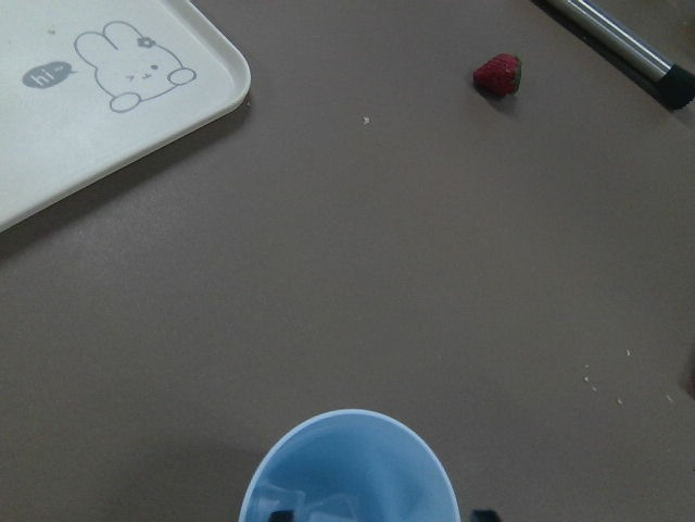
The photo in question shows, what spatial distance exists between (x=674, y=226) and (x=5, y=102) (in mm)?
482

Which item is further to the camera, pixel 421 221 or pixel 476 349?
pixel 421 221

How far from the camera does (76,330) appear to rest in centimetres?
24.1

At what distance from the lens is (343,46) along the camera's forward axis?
38.4 cm

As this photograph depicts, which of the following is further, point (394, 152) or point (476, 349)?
point (394, 152)

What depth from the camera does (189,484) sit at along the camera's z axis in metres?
0.228

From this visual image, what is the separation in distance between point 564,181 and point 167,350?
31.6 centimetres

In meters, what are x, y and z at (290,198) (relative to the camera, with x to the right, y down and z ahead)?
(-0.035, -0.040, 0.310)

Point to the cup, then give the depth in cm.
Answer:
(358, 462), 21.2 cm

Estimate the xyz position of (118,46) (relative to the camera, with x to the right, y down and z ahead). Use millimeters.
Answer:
(-144, -137, 317)

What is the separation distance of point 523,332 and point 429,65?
22.4 cm

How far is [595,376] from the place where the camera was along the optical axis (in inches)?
12.76

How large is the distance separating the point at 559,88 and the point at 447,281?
9.57 inches

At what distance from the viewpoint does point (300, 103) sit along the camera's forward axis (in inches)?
13.61

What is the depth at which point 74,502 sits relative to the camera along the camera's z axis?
0.696ft

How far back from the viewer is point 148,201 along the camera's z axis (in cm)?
28.0

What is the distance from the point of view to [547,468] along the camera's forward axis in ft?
0.940

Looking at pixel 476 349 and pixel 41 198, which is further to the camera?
pixel 476 349
